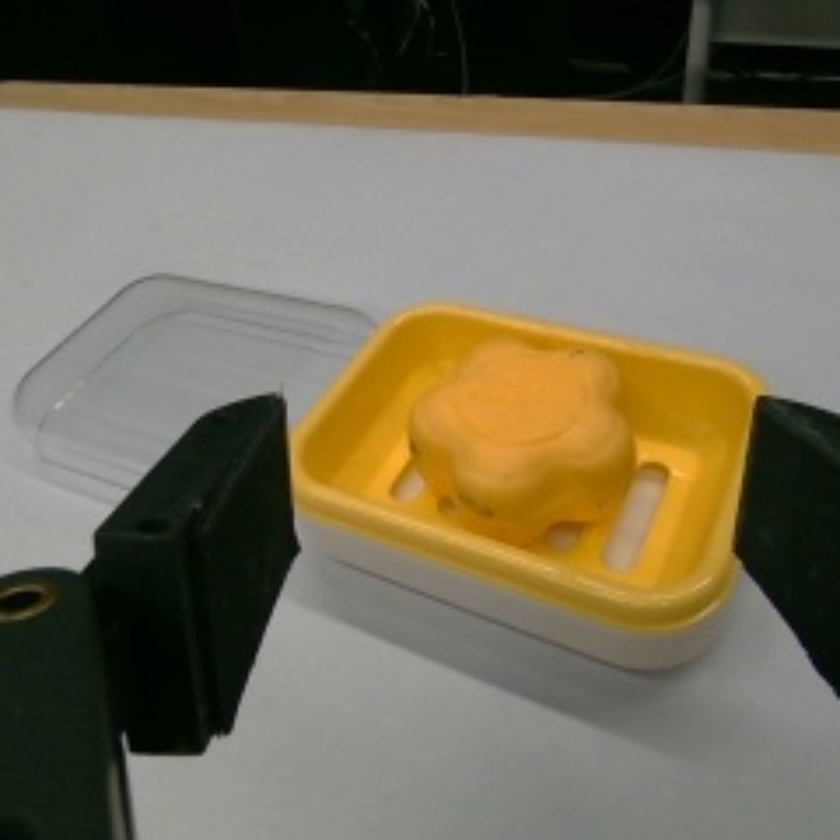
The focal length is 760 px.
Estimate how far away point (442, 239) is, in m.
0.357
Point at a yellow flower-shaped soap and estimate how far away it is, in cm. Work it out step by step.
Location: (519, 432)
Edges: (422, 469), (619, 407)
Span in the image = √((619 - 422)² + (469 - 407)²) = 207 px
Physical span ≈ 5.7 cm
Distance = focal length × physical span / span in the image = 760 × 5.7 / 207 = 20.9 cm
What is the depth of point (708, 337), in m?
0.287
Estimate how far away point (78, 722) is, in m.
0.053
